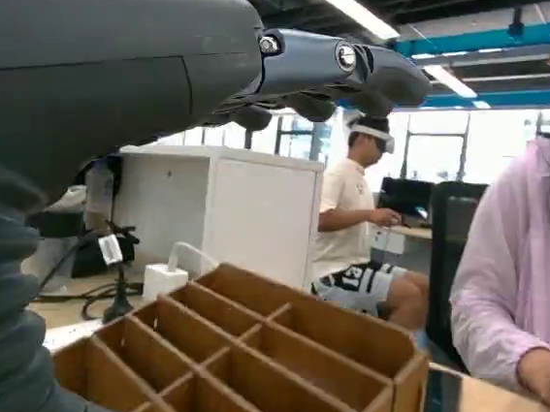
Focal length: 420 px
What's the distance from my viewpoint to point (46, 251)? Answer: Depth: 59.8 cm.
Does the camera see point (194, 267) from a shorter distance than point (157, 309)? Yes or no? Answer: no
Given point (141, 397) and point (232, 169), return the one closer to the camera. Answer: Should be point (141, 397).
what depth is point (219, 248) at Answer: It's about 51.2 cm away.
Say the depth of point (284, 215). Answer: That's 57.0 cm.
